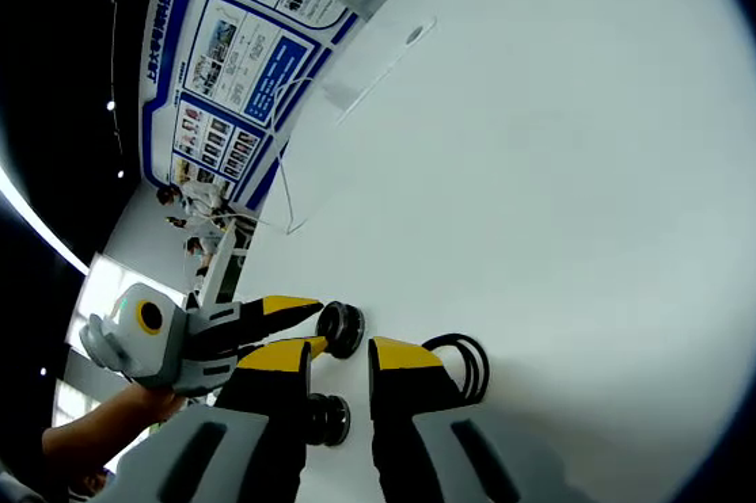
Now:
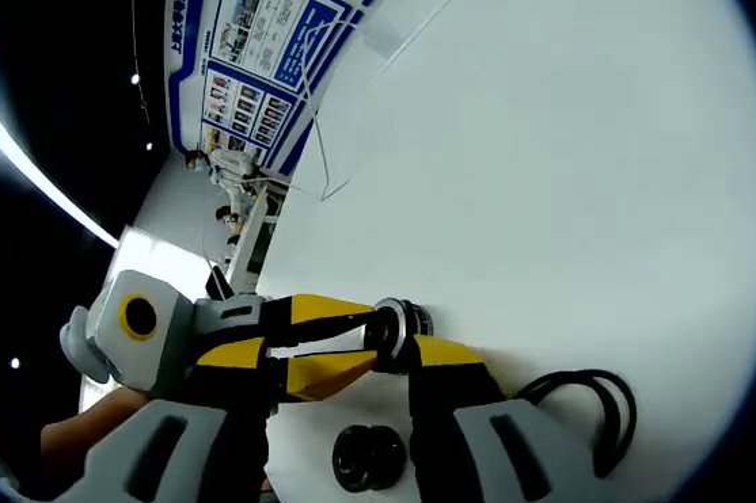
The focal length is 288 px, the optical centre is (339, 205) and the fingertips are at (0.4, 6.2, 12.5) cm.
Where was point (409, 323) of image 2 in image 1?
[348, 318]
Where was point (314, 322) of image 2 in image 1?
[279, 312]
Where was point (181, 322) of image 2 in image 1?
[179, 323]
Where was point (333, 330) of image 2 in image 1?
[293, 320]
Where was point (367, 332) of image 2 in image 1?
[318, 325]
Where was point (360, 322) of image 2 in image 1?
[312, 311]
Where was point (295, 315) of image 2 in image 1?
[266, 309]
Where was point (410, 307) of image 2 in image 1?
[349, 308]
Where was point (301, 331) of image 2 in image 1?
[271, 321]
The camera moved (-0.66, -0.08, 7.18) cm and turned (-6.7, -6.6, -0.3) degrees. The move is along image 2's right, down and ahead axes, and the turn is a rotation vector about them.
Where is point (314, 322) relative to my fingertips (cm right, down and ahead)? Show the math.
Same point in image 1: (279, 312)
Lens distortion: too large to triangulate
Depth ≈ 14.7 cm
Right of the camera ≈ -1.4 cm
Down from the camera ≈ 6.3 cm
From the fingertips = (right, down, depth) − fingertips = (-1.4, 6.3, 14.7) − (0.4, 6.2, 12.5) = (-1.8, 0.1, 2.2) cm
Would closing now pinch that exact spot? no
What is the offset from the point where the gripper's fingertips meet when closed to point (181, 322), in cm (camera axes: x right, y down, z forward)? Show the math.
Same point in image 1: (179, 323)
Lens distortion: too large to triangulate
Depth ≈ 14.9 cm
Right of the camera ≈ -9.9 cm
Down from the camera ≈ 7.3 cm
From the fingertips = (right, down, depth) − fingertips = (-9.9, 7.3, 14.9) − (0.4, 6.2, 12.5) = (-10.3, 1.1, 2.4) cm
Would closing now pinch that exact spot? no
